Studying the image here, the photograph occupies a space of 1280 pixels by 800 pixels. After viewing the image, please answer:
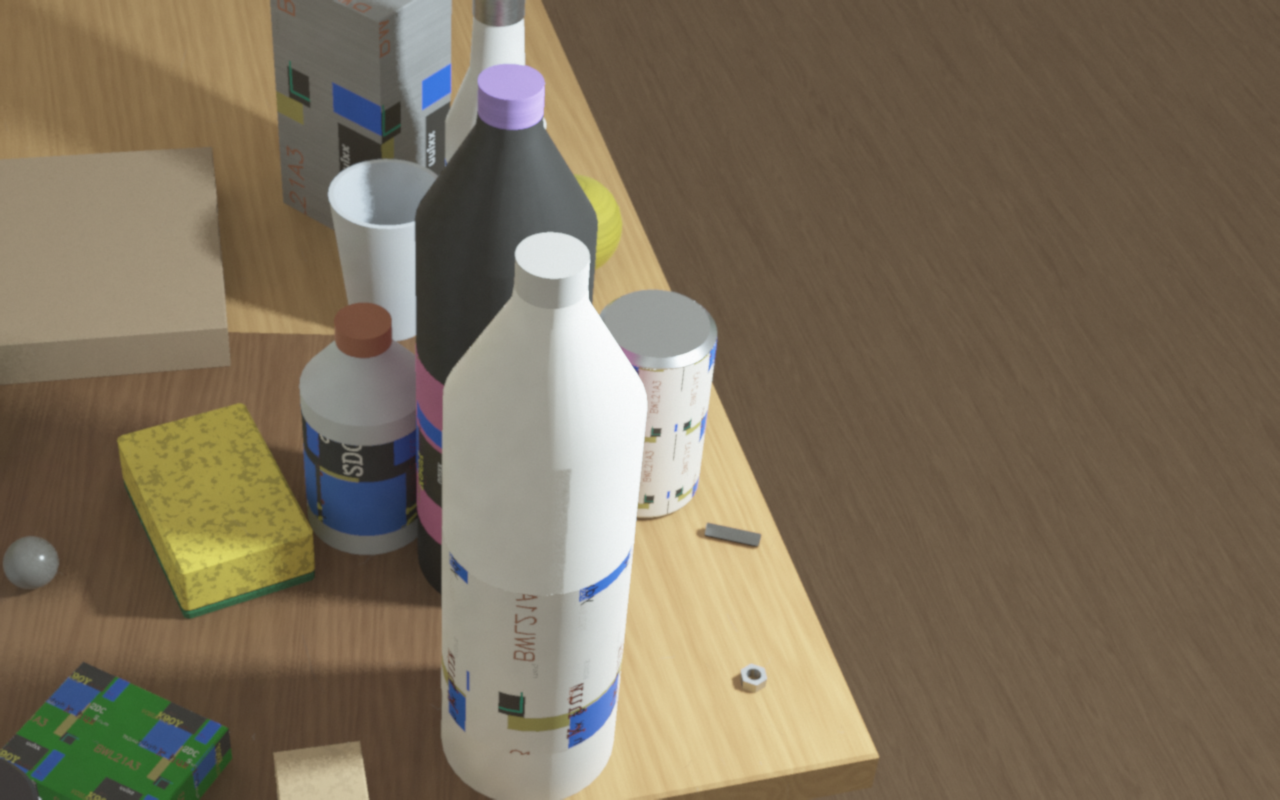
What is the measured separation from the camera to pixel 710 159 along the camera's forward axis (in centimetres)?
275.8

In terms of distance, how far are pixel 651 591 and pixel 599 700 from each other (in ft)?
0.489

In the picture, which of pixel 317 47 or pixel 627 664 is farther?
pixel 317 47

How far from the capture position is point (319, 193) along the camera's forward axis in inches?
50.00

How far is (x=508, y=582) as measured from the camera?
0.845m

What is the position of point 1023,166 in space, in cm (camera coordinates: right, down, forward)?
(56.0, -34.1, 280.1)

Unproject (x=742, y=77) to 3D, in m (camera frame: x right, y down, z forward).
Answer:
(0.156, -0.492, 2.924)

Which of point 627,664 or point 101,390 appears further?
point 101,390

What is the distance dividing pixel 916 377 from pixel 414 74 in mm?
1341

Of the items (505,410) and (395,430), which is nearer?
(505,410)

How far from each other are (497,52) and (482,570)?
37.0 cm

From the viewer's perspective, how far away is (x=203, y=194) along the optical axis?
1.249 meters

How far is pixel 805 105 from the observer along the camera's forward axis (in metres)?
2.879

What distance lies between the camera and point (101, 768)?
0.919 meters

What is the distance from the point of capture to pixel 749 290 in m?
2.541

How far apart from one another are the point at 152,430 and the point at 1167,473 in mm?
1560

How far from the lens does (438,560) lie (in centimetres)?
103.4

